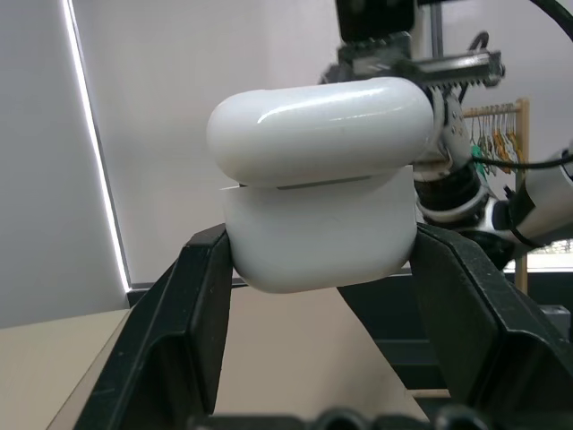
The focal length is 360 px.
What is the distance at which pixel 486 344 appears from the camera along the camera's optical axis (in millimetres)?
62

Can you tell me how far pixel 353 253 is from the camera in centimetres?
8.9

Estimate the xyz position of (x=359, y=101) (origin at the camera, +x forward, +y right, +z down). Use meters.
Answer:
(0.074, 0.015, -0.025)

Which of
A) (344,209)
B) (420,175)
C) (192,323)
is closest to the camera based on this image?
(192,323)

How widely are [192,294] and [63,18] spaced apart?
133.3 cm

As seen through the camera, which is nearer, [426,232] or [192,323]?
[192,323]

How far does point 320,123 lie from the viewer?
0.073m

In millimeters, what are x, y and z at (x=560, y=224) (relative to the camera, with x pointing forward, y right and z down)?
(307, 241, 5)

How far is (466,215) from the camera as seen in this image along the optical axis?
334mm

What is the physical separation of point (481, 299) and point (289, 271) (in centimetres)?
4.4

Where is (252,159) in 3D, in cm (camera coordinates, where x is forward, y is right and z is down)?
(7.5, -0.7, -1.3)

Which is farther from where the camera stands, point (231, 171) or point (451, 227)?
point (451, 227)

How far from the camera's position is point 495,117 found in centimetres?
84.5

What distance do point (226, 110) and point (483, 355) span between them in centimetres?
7.0

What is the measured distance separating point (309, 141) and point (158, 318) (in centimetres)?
4.5

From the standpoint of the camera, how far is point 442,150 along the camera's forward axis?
0.276 meters

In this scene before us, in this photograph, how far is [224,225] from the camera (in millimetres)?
103

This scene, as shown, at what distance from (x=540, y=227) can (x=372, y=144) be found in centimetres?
32.7

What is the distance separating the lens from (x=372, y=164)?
7.9 centimetres

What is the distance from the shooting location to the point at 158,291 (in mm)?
67

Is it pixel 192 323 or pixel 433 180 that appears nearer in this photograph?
pixel 192 323

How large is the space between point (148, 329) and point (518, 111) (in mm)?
972

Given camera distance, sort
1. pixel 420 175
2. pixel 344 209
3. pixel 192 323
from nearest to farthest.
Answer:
pixel 192 323, pixel 344 209, pixel 420 175
